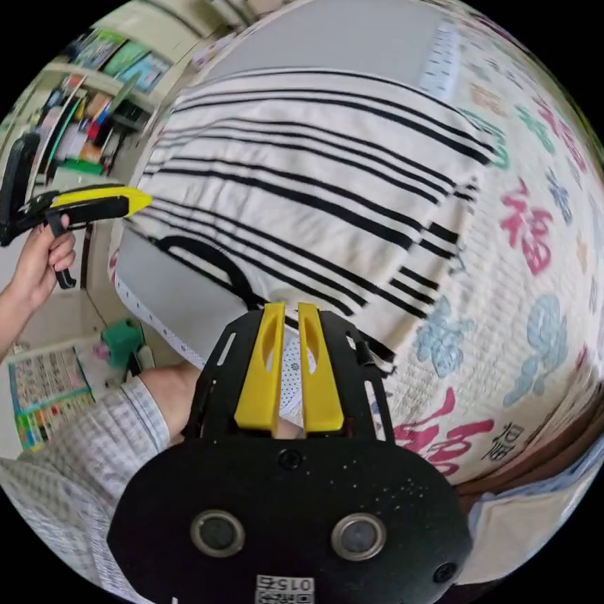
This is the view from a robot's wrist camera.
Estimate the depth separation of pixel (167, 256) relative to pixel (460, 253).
3.1 inches.
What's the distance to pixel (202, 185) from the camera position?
8.4 inches.
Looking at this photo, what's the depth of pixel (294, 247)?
7.6 inches.
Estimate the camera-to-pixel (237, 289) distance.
8.4 inches.
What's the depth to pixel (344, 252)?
7.2 inches.
